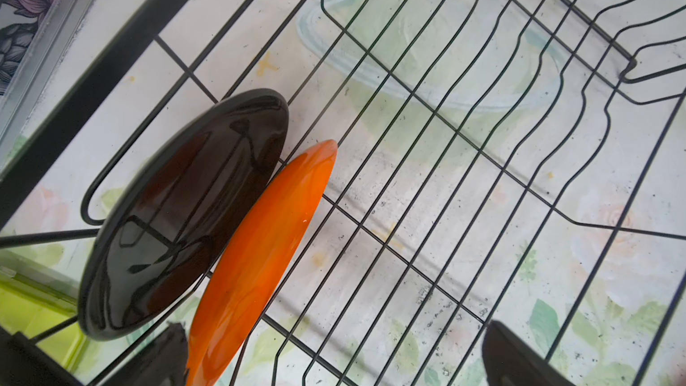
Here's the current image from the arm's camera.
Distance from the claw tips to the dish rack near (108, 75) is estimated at 123mm.
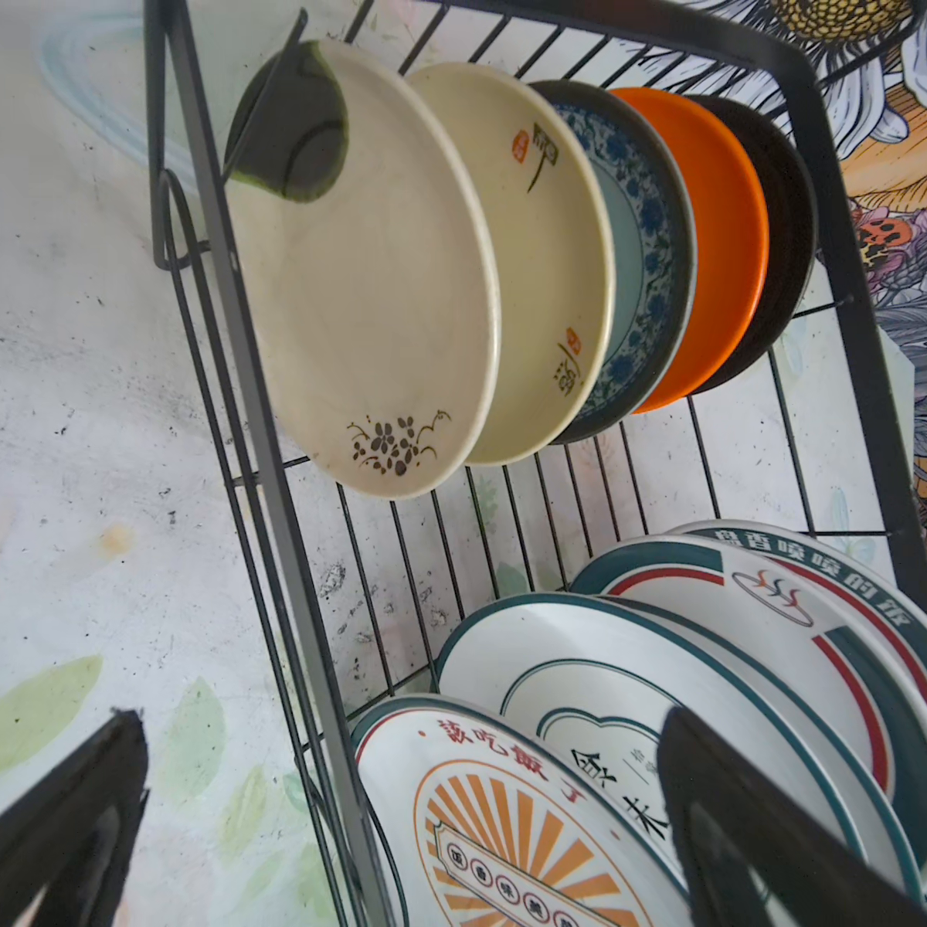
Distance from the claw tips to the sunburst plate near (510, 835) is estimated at 134mm.
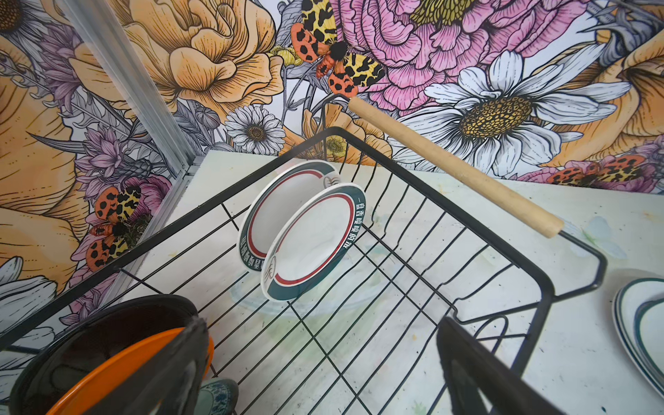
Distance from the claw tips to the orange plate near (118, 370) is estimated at 219mm.
